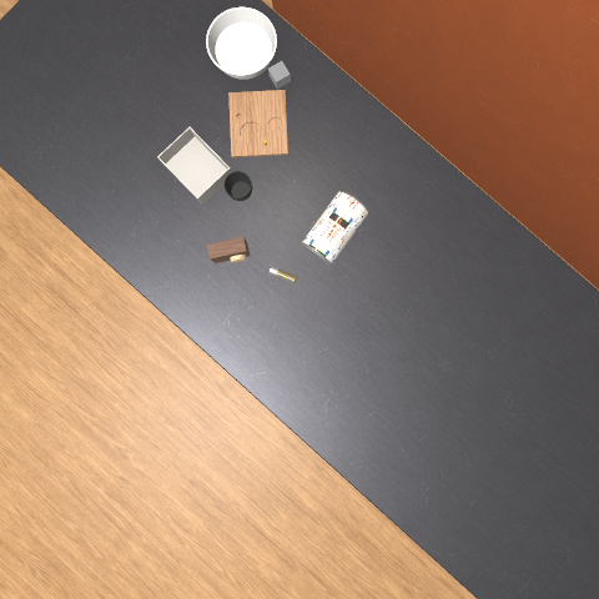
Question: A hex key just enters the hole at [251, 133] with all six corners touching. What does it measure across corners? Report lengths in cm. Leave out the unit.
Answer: 4.4

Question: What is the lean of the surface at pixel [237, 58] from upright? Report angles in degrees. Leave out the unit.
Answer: 90

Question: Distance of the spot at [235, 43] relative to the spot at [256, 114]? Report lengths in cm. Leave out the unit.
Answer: 14.6

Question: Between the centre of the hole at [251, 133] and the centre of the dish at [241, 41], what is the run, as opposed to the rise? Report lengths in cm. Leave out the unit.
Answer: 16.5

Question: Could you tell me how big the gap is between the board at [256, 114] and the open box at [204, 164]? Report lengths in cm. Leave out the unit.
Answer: 2.0

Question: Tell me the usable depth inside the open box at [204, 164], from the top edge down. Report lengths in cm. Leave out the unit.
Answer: 4.3

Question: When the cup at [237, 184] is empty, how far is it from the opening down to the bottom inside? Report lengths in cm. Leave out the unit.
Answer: 4.4

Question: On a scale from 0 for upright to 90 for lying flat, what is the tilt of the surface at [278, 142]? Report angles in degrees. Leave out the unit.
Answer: 90

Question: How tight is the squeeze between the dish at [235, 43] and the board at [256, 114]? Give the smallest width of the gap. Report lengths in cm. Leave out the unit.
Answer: 2.5

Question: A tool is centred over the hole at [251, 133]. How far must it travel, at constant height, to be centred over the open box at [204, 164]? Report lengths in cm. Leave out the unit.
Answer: 11.9

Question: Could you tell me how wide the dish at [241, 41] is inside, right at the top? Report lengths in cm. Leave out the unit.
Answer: 12.3

